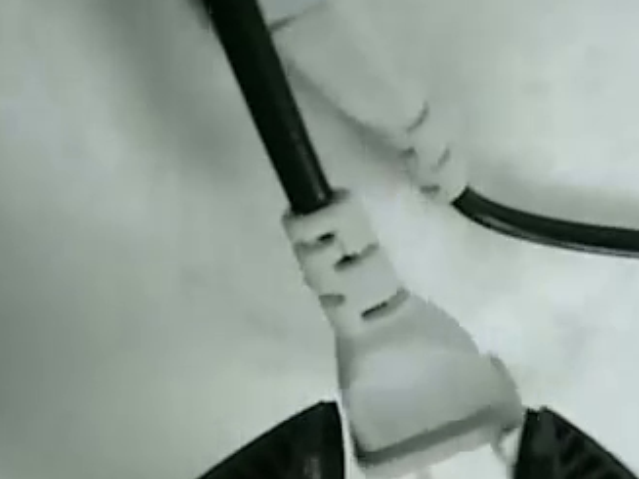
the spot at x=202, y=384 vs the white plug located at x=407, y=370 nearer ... The white plug located at x=407, y=370.
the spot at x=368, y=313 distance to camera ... 12 cm.
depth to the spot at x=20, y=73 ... 14 cm.
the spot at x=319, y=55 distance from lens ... 13 cm.
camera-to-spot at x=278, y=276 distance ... 15 cm.
